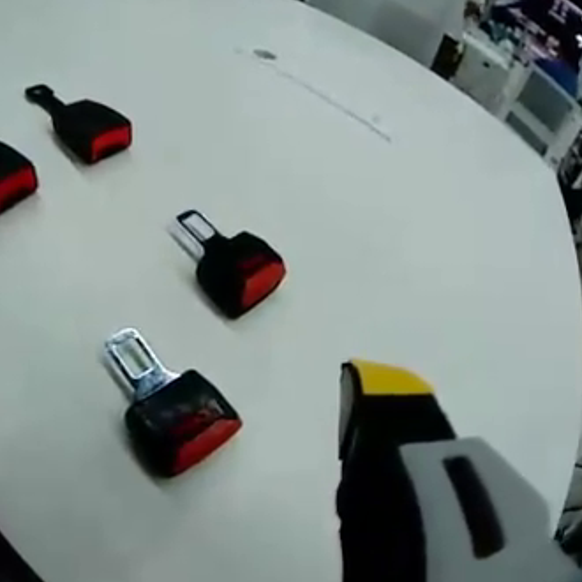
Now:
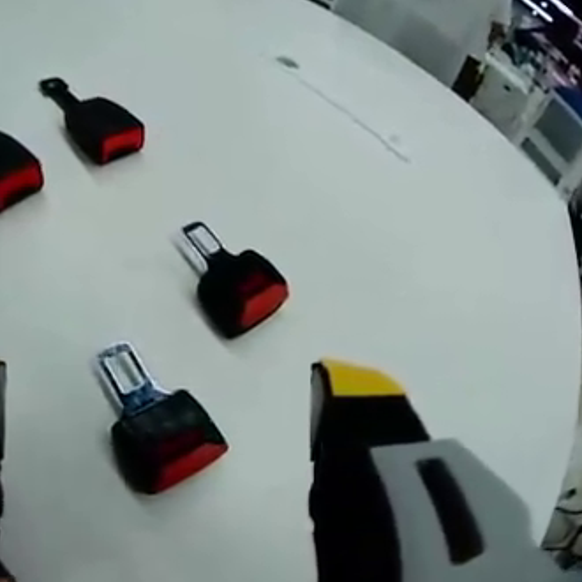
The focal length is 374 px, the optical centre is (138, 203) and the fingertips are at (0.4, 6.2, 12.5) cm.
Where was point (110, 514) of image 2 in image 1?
[126, 499]
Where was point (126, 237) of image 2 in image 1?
[122, 230]
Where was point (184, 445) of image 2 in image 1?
[198, 425]
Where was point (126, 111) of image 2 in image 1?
[112, 111]
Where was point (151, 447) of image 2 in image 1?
[166, 429]
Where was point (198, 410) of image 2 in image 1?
[209, 388]
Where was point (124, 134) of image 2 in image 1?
[112, 133]
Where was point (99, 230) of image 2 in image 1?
[95, 225]
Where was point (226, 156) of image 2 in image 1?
[213, 147]
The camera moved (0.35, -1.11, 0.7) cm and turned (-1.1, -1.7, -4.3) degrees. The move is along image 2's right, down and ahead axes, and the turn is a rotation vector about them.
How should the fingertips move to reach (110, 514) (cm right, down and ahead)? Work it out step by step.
Match in image 1: (126, 499)
Lens distortion: too large to triangulate
Depth by eye ~ 14.4 cm
Right of the camera ~ -1.5 cm
Down from the camera ~ 16.2 cm
From the fingertips = (right, down, depth) - fingertips = (-1.5, 16.2, 14.4) - (0.4, 6.2, 12.5) = (-1.9, 10.0, 1.9) cm
Between the fingers? no
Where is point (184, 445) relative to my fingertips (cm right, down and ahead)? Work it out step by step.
Match in image 1: (198, 425)
Lens distortion: too large to triangulate
Depth by eye ~ 15.3 cm
Right of the camera ~ 2.2 cm
Down from the camera ~ 11.8 cm
From the fingertips = (right, down, depth) - fingertips = (2.2, 11.8, 15.3) - (0.4, 6.2, 12.5) = (1.8, 5.6, 2.8) cm
Between the fingers? no
